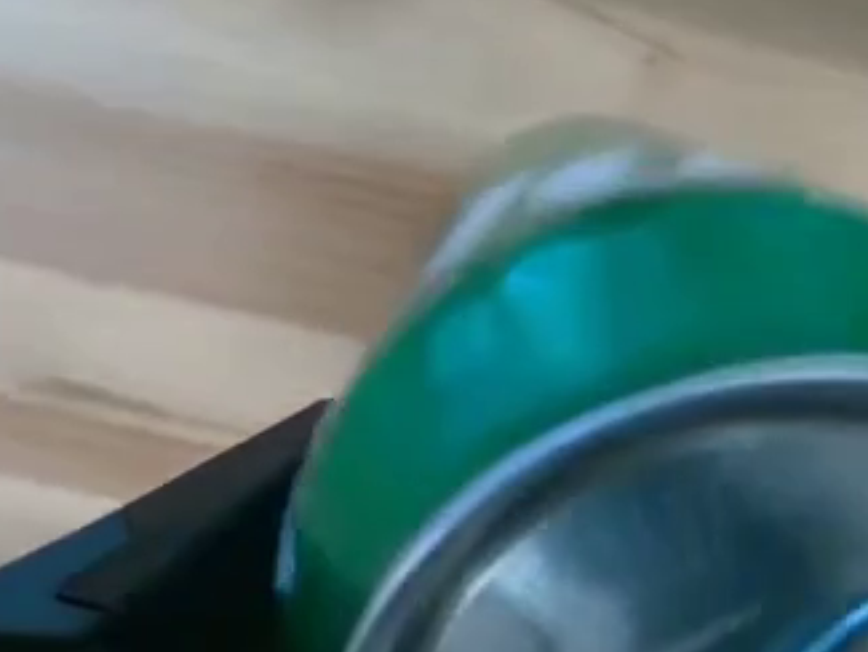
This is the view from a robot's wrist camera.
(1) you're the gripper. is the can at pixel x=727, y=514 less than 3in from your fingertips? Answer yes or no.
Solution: yes
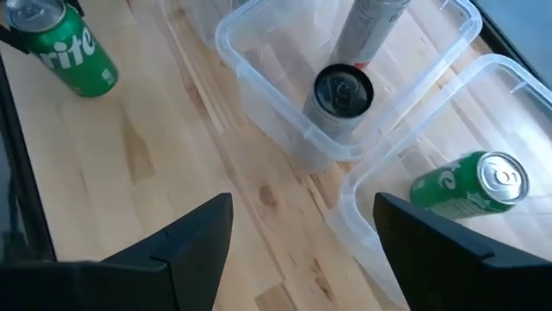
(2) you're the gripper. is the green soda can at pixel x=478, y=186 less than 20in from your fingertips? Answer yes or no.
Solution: yes
